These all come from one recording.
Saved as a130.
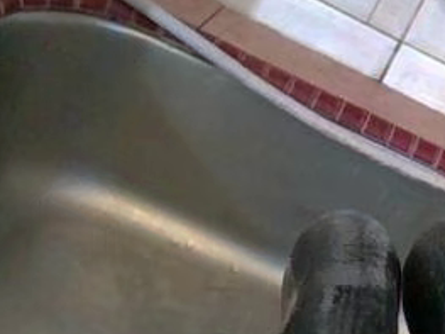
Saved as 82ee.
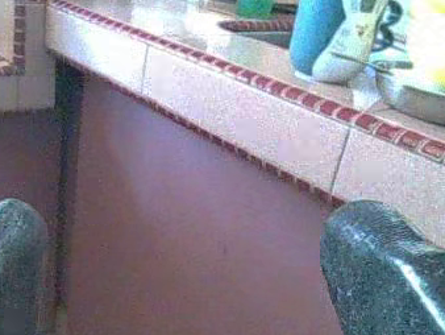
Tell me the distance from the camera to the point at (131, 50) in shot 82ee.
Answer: The camera is 0.655 m from the point at (131, 50) in shot 82ee.
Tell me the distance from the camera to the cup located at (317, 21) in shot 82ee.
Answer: Close to 0.538 m.
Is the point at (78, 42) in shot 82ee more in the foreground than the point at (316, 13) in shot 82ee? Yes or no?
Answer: No.
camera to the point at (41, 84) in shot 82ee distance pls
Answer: The point at (41, 84) in shot 82ee sits about 0.853 m away.
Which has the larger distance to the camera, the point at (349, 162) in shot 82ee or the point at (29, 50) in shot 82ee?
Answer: The point at (29, 50) in shot 82ee sits farther back.
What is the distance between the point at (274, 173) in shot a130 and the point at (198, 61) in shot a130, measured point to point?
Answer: Just about 0.091 m.
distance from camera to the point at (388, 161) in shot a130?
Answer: Approximately 0.439 m.
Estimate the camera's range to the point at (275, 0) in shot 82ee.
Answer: I'd say 1.007 m.
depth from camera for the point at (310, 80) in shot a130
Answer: The point at (310, 80) in shot a130 sits about 0.479 m away.
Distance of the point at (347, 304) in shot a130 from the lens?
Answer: 0.073 m.
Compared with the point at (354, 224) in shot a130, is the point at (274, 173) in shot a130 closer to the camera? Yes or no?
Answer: No.
